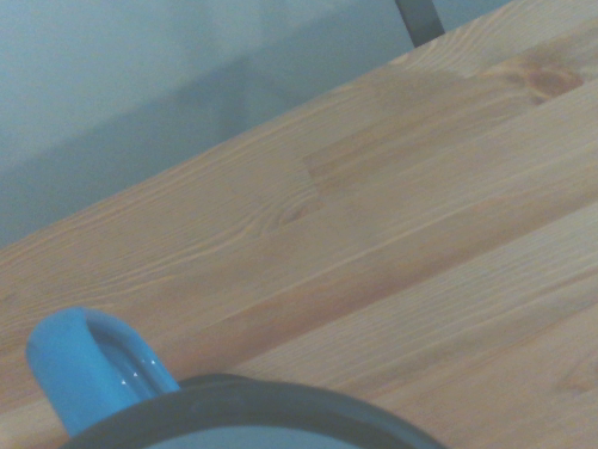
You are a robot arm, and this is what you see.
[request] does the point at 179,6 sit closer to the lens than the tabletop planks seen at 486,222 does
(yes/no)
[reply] no
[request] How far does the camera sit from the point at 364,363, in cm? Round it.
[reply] 47 cm
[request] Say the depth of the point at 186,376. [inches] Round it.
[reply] 19 in
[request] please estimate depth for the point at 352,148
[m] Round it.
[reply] 0.53 m
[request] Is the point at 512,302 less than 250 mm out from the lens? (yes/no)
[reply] no
